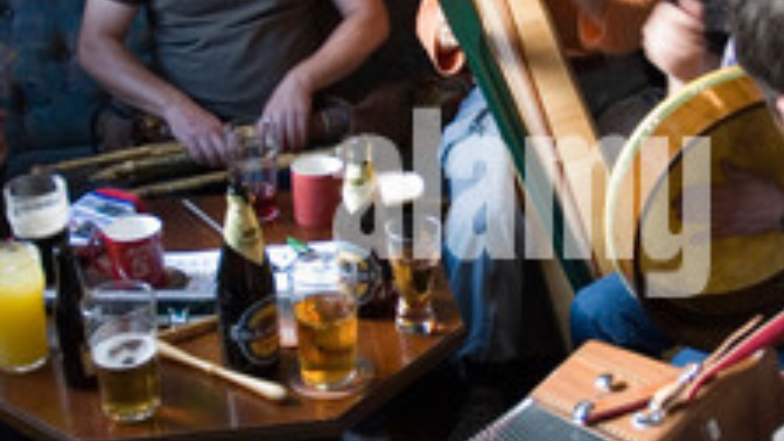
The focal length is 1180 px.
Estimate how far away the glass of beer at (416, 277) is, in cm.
185.5
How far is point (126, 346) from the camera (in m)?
1.640
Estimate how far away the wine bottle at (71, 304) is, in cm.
170.0
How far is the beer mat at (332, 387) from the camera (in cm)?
172.3
